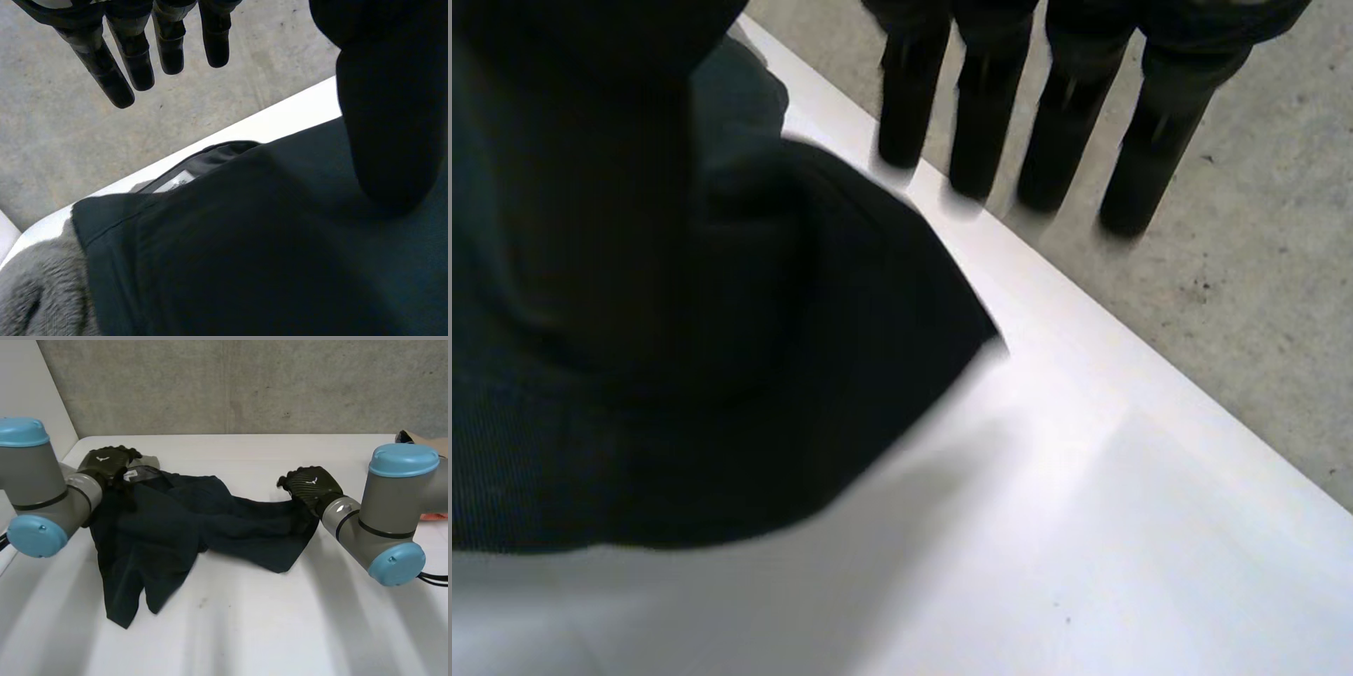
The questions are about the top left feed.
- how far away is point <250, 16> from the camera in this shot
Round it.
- 57 cm
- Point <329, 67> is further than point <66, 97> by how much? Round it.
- 15 cm
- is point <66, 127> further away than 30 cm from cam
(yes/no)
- Yes
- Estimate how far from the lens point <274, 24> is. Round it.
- 59 cm
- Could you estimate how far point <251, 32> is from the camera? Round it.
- 58 cm
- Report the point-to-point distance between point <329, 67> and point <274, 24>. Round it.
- 17 cm
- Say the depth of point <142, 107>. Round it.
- 56 cm
